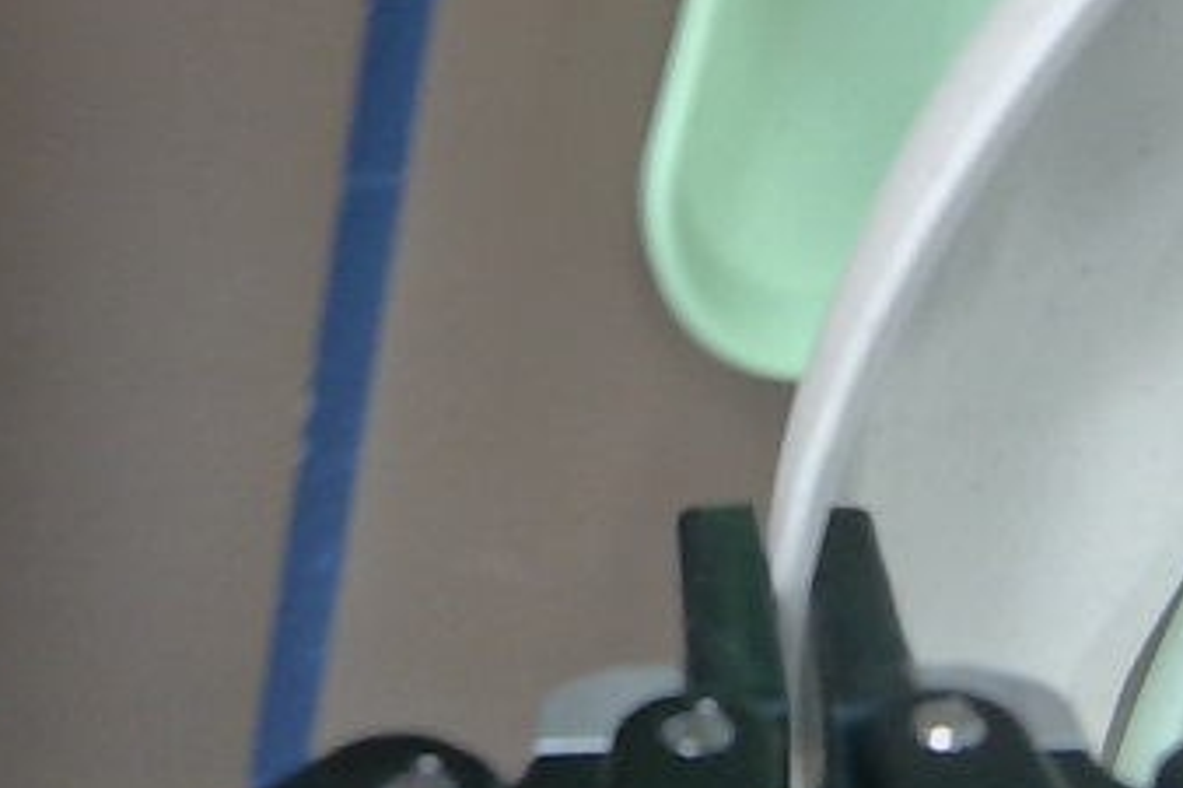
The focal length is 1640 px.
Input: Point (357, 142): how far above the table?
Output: Around 0 millimeters
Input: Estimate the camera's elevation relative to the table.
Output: Around 223 millimeters
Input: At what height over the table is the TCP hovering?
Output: Around 104 millimeters
